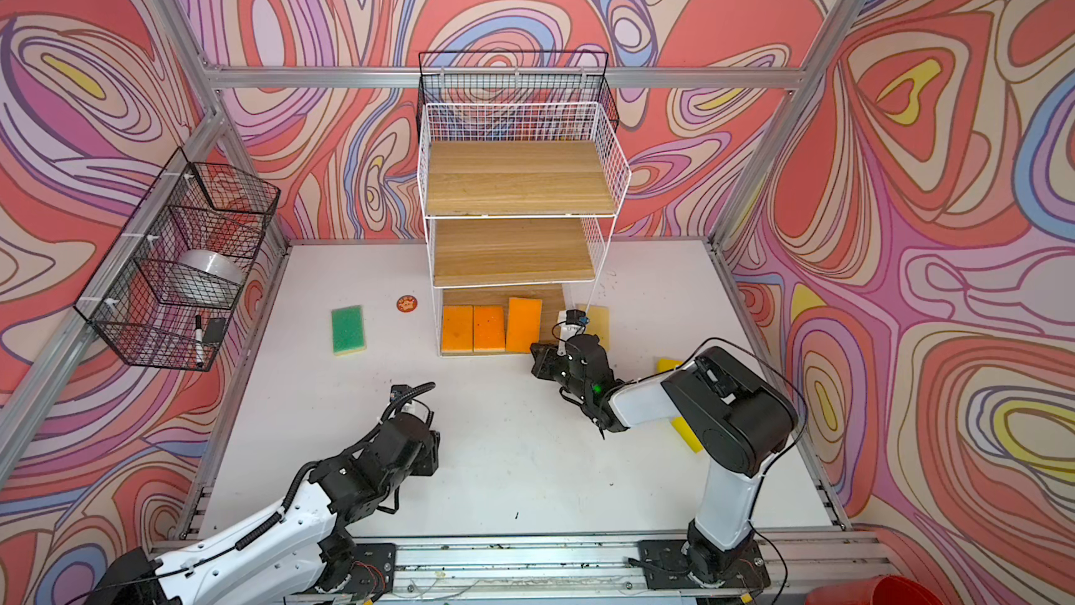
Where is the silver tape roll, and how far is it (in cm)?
(209, 268), 74.4 cm
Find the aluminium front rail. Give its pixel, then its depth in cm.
(484, 569), 75.8 cm
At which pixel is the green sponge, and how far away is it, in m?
(348, 335), 1.022 m
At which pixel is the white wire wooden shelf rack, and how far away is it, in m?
(522, 201), 0.717 m
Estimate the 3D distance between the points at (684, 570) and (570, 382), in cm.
34.5
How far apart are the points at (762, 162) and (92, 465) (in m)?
1.408
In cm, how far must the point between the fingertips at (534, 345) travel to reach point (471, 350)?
13.5
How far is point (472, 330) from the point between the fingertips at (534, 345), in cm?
13.9
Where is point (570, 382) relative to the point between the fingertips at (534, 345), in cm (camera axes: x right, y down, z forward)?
4.8, 4.7, -14.9
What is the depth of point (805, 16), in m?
0.862
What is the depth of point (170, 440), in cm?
80.0
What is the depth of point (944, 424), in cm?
66.1
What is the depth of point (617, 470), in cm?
87.1
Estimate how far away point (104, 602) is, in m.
0.423
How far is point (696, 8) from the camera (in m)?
0.857
